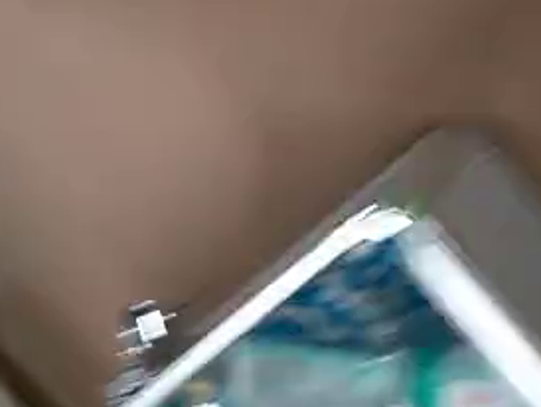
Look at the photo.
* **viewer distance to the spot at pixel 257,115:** 14 in
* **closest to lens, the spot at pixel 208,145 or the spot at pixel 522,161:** the spot at pixel 522,161
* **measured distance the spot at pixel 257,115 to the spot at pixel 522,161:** 5 in
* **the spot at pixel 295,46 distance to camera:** 13 in
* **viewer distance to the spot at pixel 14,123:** 16 in
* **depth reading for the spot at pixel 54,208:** 17 in
